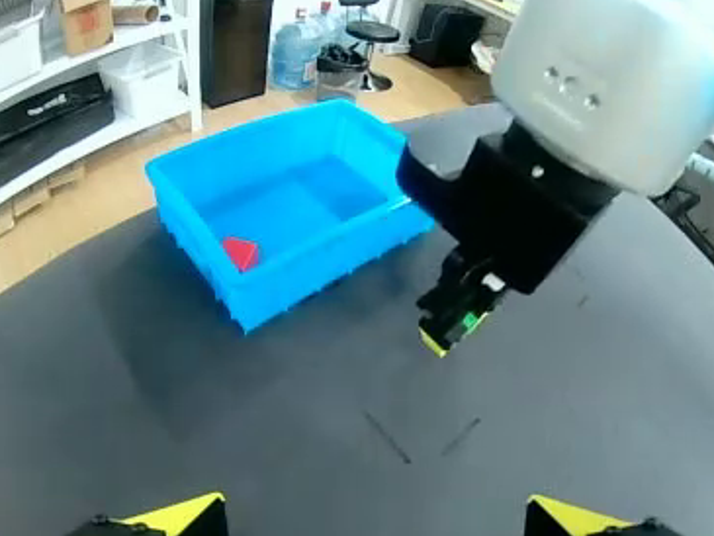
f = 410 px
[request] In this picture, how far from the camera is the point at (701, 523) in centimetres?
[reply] 23.9 cm
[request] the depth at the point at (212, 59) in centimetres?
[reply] 164.7 cm
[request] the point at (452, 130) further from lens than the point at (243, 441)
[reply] yes
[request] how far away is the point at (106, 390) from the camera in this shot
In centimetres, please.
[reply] 25.5 cm
